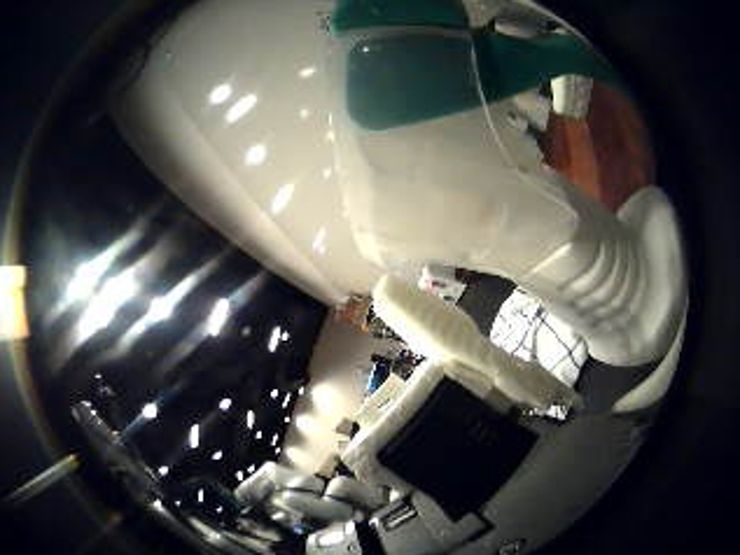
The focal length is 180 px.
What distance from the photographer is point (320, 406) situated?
5.009 meters

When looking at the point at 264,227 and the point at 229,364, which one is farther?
the point at 229,364

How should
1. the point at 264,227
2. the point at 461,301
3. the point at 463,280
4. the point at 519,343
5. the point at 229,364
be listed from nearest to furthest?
the point at 519,343, the point at 463,280, the point at 461,301, the point at 264,227, the point at 229,364

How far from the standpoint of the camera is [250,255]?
3222 millimetres

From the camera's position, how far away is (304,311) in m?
5.319

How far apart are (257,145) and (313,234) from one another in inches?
32.26

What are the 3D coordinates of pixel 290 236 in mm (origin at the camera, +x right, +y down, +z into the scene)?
(-749, -385, 1579)

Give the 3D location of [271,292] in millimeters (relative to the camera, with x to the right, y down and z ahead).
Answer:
(-2416, 384, 4065)

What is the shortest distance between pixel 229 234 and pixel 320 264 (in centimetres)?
199.9

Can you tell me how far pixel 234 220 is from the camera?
2032mm

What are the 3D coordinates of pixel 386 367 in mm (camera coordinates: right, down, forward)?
(462, 2517, 4695)

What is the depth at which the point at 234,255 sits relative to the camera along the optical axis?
2.980 meters

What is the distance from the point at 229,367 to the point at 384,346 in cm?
430.3

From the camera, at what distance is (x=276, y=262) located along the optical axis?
314.6 centimetres

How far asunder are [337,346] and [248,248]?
4304mm

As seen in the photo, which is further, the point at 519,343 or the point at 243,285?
the point at 243,285

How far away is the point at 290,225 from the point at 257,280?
2958mm

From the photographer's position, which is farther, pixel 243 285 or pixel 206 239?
pixel 243 285

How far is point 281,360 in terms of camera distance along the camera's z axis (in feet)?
15.074

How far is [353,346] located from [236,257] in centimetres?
435.0

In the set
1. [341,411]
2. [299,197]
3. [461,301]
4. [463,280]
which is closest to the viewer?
[463,280]

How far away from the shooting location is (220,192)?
1.511 m

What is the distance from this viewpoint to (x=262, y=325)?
3.895 meters
